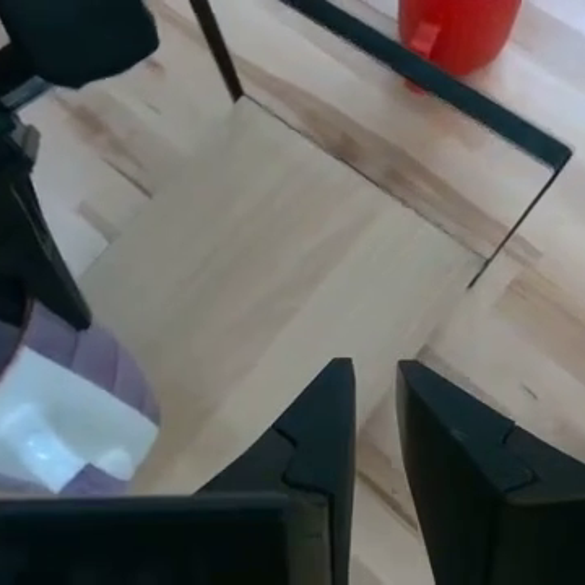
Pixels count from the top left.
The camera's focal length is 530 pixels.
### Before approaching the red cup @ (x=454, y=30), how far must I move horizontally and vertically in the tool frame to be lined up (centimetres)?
6.4 cm to the right; 9.4 cm up

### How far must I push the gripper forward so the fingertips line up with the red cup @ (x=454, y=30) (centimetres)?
27.9 cm

